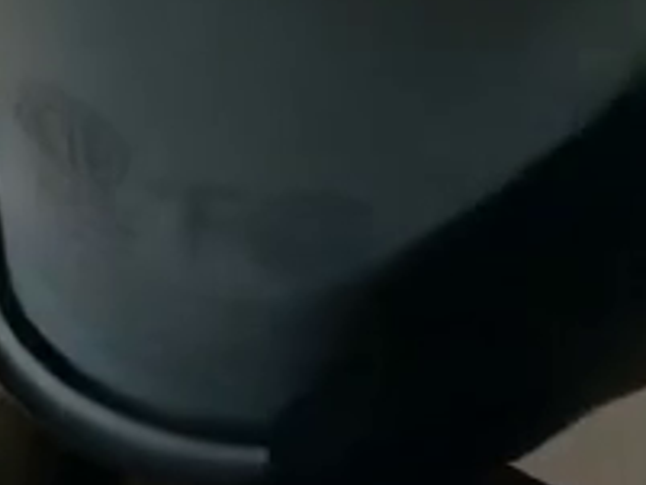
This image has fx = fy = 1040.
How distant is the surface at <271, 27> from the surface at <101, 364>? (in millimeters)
29 millimeters.

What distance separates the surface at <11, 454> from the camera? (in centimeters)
7.3 centimeters.

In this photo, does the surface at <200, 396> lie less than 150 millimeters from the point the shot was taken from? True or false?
True.

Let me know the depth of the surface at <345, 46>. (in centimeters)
4.5 centimeters.

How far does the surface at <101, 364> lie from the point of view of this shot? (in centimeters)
6.6 centimeters.

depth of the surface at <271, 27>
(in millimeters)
45 millimeters.

